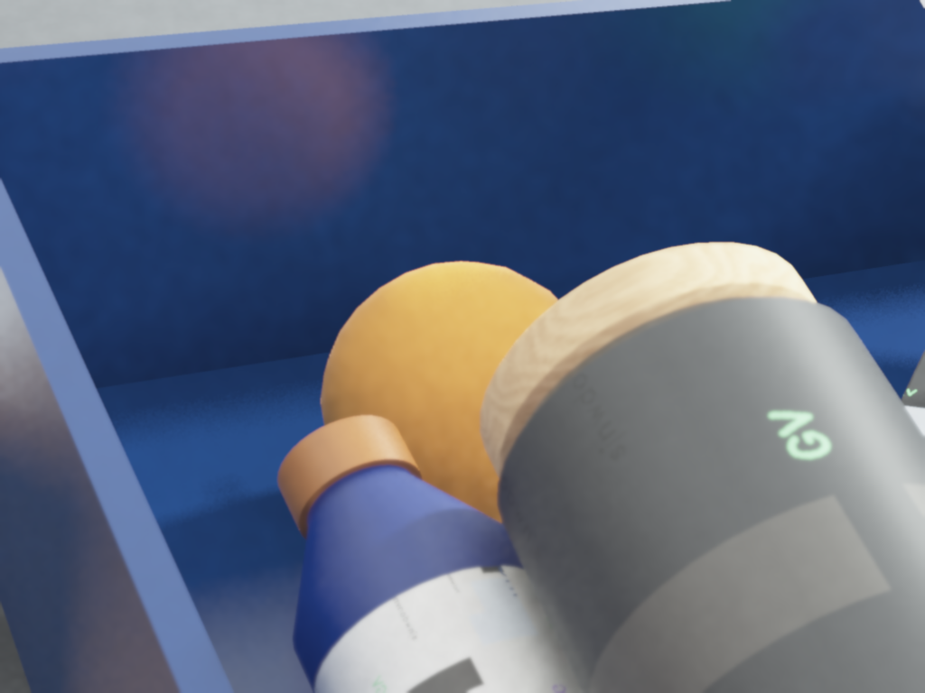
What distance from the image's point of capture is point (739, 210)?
0.673m

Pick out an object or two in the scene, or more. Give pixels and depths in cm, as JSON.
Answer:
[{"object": "bottle", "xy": [406, 577], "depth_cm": 38.1}]

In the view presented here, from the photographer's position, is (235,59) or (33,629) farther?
(235,59)

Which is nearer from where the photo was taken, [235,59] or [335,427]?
[335,427]

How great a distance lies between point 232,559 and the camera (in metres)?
0.542

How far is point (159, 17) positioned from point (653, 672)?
7.397 ft

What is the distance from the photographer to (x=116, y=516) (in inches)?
14.66

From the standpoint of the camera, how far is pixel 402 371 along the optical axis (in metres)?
0.506

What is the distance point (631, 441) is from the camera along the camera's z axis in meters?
0.341

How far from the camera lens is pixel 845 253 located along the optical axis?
70.7cm

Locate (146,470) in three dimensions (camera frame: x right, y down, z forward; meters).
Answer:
(-0.095, 0.037, 0.571)

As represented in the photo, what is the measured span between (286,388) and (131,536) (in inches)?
9.72

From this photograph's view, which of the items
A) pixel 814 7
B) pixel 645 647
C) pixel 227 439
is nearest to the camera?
pixel 645 647

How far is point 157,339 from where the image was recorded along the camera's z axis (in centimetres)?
60.1

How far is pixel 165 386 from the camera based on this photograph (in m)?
0.607

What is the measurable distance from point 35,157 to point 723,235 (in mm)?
253

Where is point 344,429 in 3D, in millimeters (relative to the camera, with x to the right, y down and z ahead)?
(-26, 18, 419)
